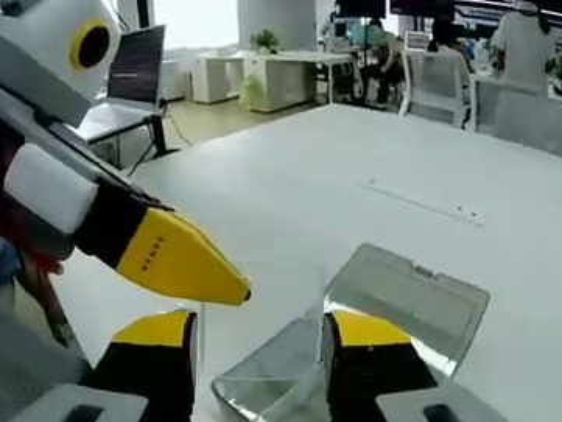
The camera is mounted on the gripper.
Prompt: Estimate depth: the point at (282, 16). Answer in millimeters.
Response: That's 5694 millimeters.

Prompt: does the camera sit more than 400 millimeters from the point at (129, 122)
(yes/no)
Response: yes

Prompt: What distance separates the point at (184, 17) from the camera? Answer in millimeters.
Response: It's roughly 4387 millimeters from the lens.

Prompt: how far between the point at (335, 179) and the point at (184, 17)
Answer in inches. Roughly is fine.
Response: Looks like 197 inches.

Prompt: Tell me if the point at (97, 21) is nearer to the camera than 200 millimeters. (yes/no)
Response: yes

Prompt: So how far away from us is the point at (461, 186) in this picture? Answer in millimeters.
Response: Estimated at 657 millimeters.

